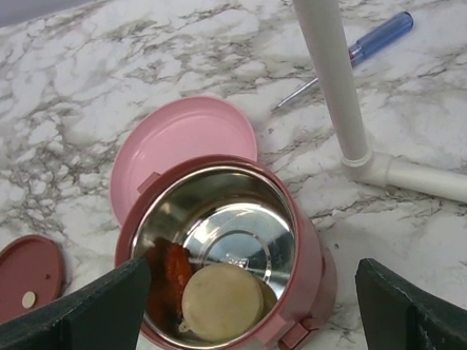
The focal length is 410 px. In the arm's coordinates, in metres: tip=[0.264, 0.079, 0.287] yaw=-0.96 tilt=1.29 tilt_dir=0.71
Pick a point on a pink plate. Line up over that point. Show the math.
Pink plate: at (196, 127)
Spot straight below the gripper: (358, 342)
Gap right in the picture ≈ -0.177 m
Gap up in the picture ≈ 0.273 m
Picture right, in the arm's axes = (cos(yaw), sin(yaw)) = (cos(-0.96), sin(-0.96)) = (0.574, -0.819)
Picture up, in the arm's axes = (-sin(yaw), cos(yaw)) = (0.819, 0.574)
Move = gap right * picture right + gap up * picture up = -0.177 * (0.574, -0.819) + 0.273 * (0.819, 0.574) = (0.122, 0.302) m
New position = tip + move = (0.264, 0.079) + (0.122, 0.302) = (0.386, 0.381) m
Length of the move = sqrt(0.122^2 + 0.302^2) = 0.326 m
Lined up to begin with (within 0.02 m)? 0.326 >= 0.02, so no
